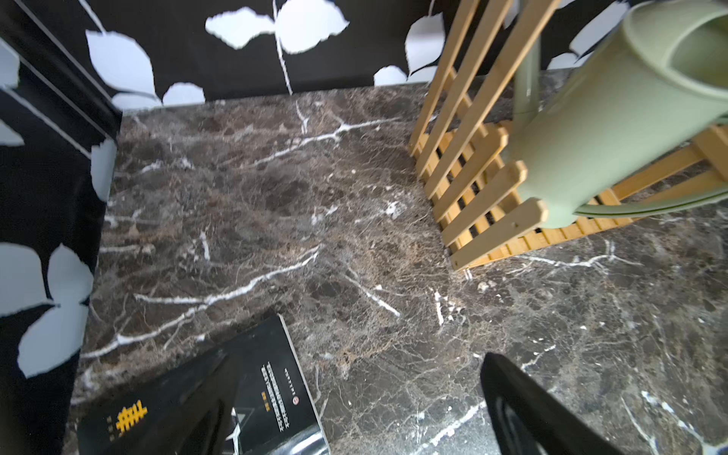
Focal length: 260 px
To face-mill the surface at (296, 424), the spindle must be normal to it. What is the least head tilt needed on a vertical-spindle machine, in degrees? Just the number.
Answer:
1
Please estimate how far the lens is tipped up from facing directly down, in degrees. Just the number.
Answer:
23
